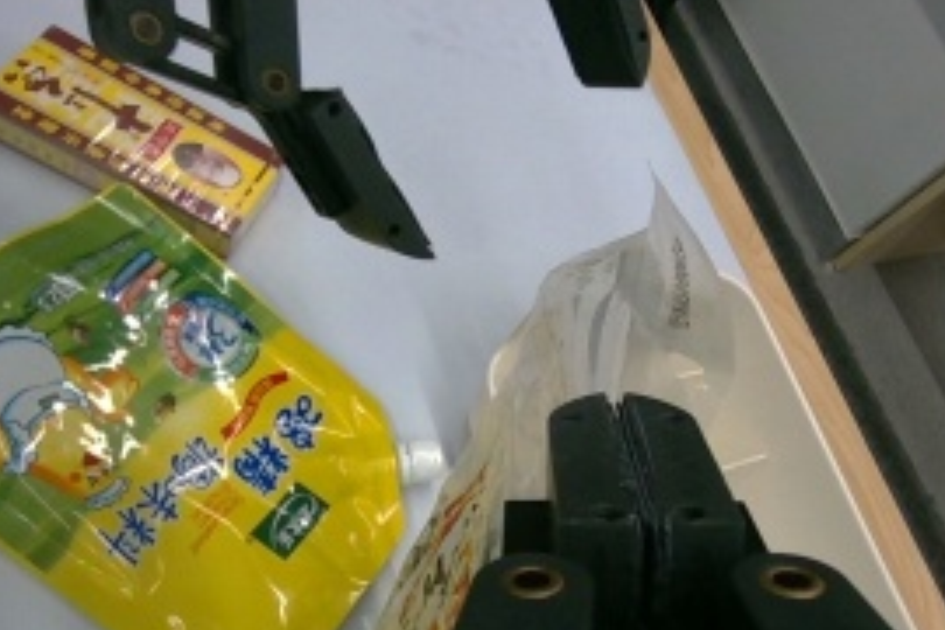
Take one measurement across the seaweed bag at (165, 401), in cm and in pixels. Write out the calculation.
Real span ≈ 14.3 cm
Endpoints: (35, 569), (250, 293)
Apparent span = √((250 - 35)² + (569 - 293)²) = 350 px
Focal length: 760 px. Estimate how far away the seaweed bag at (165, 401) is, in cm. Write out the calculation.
Distance = focal length · real span / apparent span = 760 · 14.3 / 350 = 31.1 cm
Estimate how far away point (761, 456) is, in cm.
39.8
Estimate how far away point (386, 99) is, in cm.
45.8
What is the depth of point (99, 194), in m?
0.357
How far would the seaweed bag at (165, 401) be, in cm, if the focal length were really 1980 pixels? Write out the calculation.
Distance = focal length · real span / apparent span = 1980 · 14.3 / 350 = 80.9 cm
